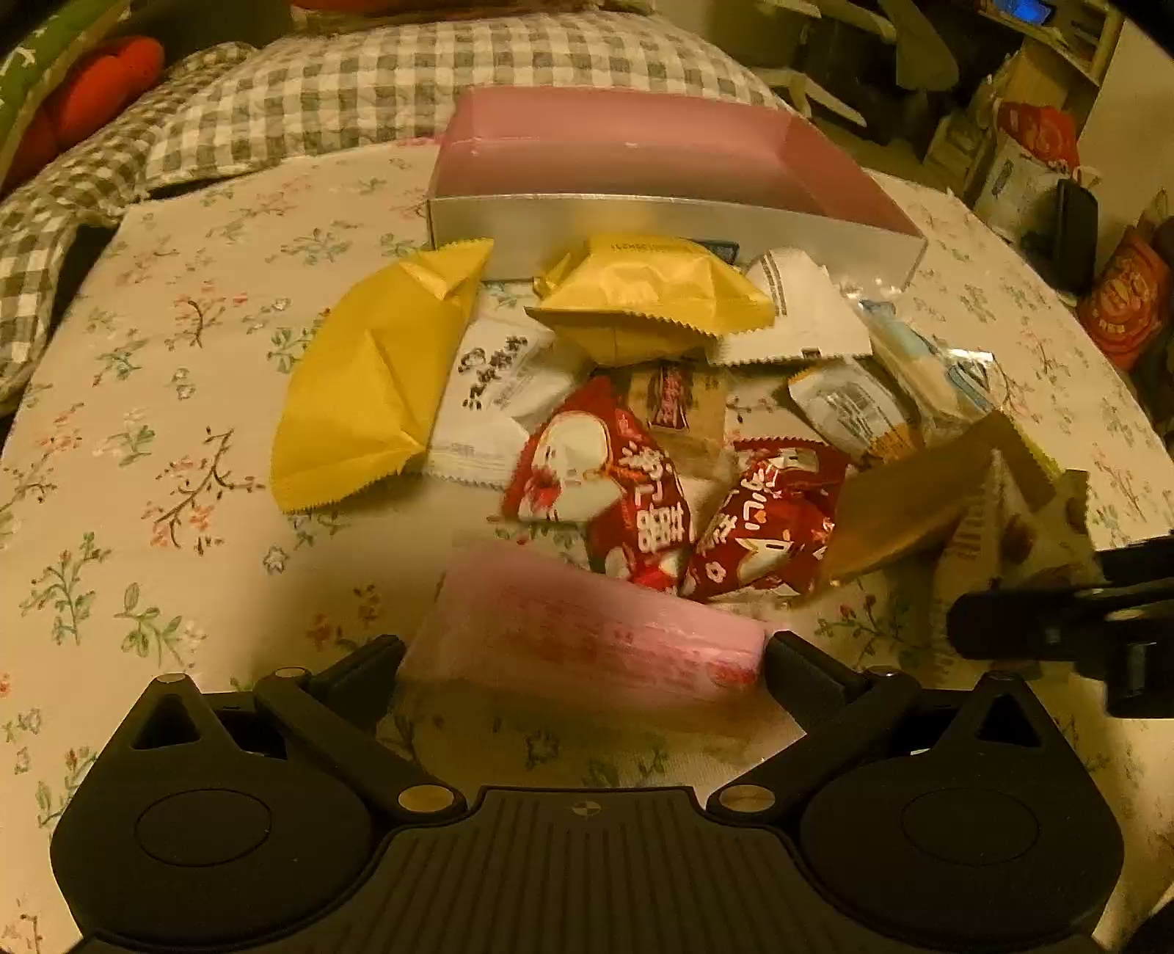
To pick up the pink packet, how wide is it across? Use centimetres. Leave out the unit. 3.4
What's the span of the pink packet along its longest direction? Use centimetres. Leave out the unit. 8.6
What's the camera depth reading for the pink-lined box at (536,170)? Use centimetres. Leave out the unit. 30.4
